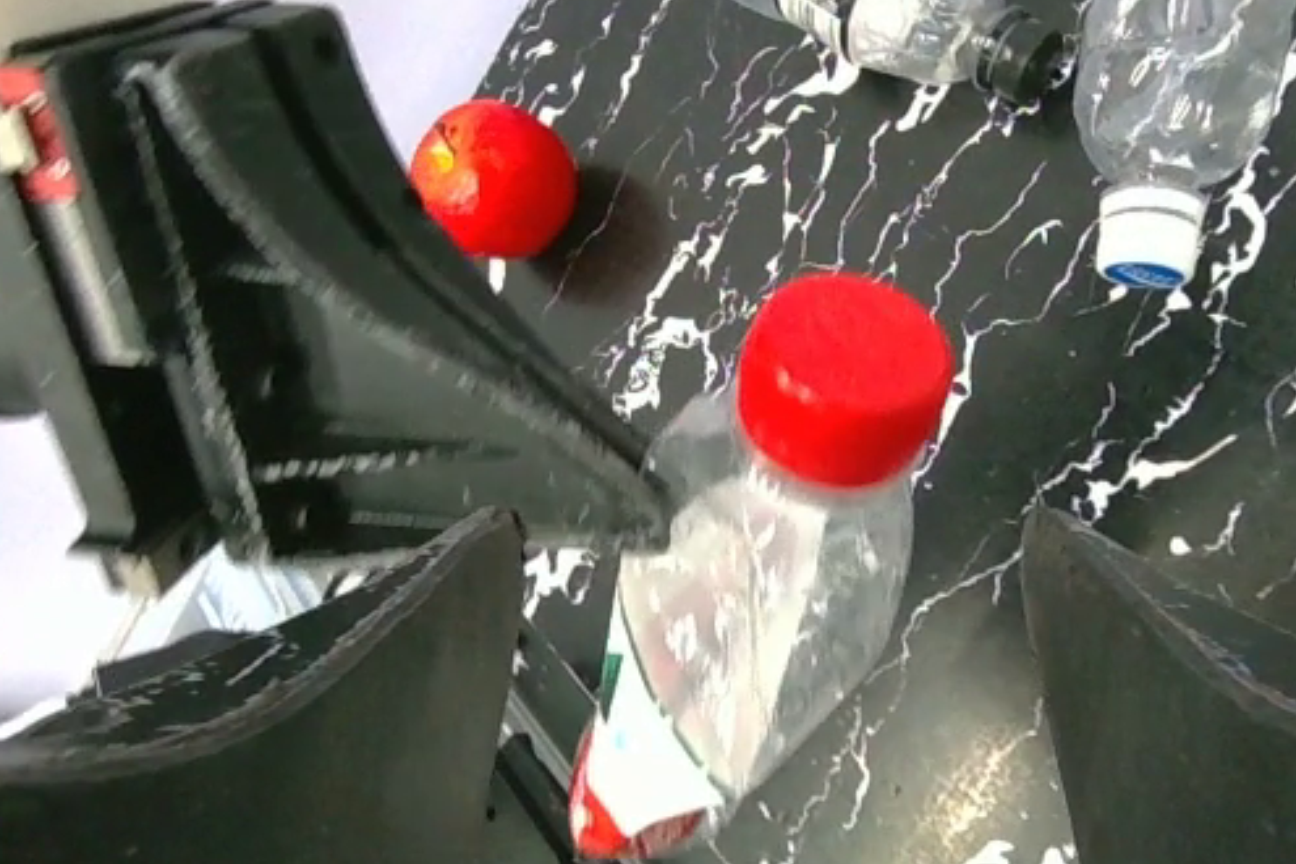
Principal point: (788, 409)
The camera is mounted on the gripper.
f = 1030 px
1. In cm, what is the displacement from the camera's optical center to the bottle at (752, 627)? Use the axes x right, y forward, z up.
(-0.6, 17.4, -3.7)
